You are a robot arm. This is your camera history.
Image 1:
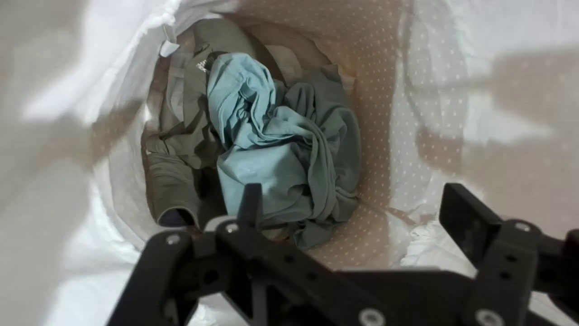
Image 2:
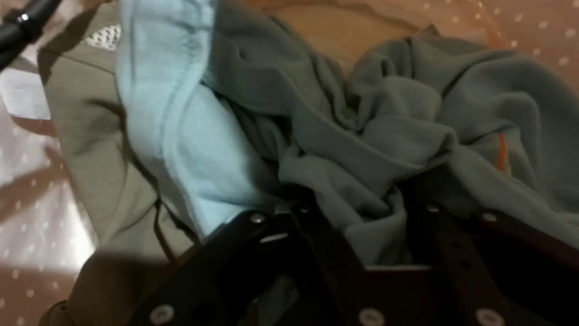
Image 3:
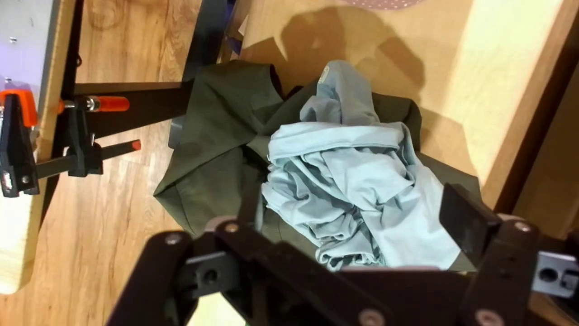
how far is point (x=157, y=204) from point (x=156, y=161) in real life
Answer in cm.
15.6
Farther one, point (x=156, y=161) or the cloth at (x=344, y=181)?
point (x=156, y=161)
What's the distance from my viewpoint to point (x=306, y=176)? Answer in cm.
39.7
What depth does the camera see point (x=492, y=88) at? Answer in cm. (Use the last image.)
56.5
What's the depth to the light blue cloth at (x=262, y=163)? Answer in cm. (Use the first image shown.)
39.0
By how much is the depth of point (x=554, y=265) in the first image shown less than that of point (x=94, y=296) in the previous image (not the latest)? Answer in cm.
2.8
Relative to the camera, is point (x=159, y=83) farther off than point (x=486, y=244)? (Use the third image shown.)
Yep.
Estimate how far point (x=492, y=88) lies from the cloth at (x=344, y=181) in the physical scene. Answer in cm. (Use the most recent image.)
38.3
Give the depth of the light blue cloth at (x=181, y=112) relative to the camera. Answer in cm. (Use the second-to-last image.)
13.1
